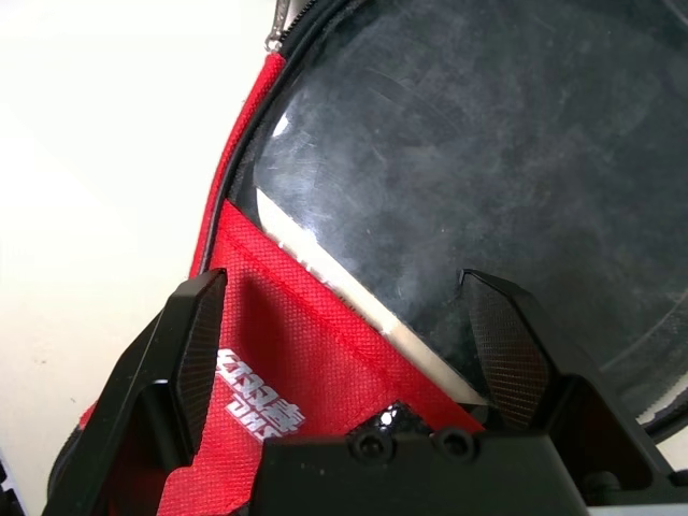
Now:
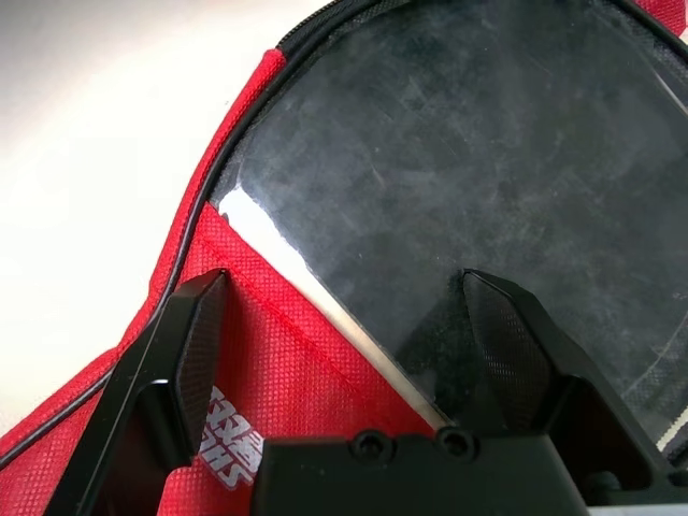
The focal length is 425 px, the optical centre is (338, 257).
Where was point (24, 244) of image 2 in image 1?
[78, 247]
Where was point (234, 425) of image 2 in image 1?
[264, 394]
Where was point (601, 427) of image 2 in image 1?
on the gripper
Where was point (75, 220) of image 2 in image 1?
[118, 223]
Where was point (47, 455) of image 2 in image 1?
hidden
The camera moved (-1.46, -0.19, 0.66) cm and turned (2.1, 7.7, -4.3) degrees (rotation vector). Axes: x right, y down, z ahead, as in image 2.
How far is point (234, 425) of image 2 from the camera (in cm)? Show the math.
Match in image 1: (264, 394)
Lens distortion: small
With the camera's turn undone = (264, 394) rotated by (-2.1, -7.7, 4.3) degrees = (191, 408)
Disparity in x = 191 - 234 = -43 px
Pixels from centre = 191 - 338 = -147 px
Depth = (focal length * move right - pixels from centre * move ahead) / disparity = (425 * (-1.46) - (-147) * 0.66) / (-43) = (-620.5 - (-97.02)) / (-43) = -523.48 / (-43) = 12.2 cm
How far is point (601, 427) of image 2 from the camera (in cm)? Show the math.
Match in image 1: it moves with the camera, so can't triangulate
Depth ~ 7.7 cm
